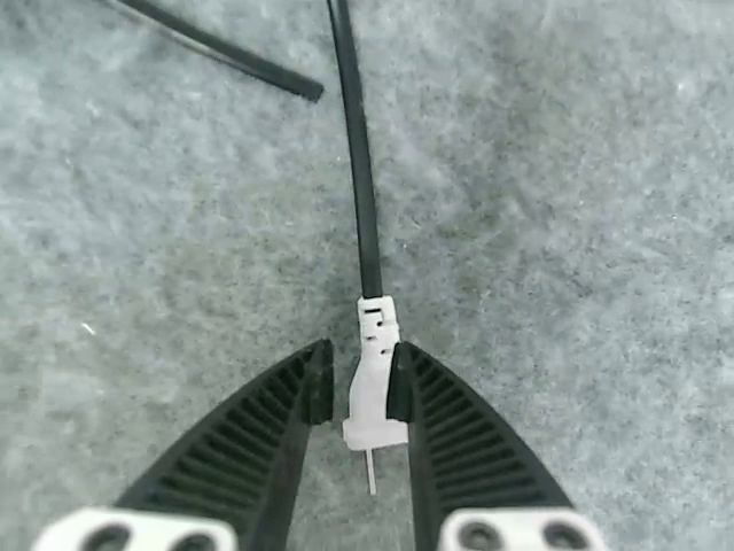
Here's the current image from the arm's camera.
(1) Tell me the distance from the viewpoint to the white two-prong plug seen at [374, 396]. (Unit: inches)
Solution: 5.6 in.
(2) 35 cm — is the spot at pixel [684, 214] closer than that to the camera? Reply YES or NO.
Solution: YES.
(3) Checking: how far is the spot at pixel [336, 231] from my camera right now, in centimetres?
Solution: 14.4 cm.
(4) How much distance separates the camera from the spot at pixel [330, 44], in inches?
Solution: 5.6 in.
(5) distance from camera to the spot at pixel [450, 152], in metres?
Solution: 0.150 m.
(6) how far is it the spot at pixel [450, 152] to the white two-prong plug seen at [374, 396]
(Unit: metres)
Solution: 0.073 m.
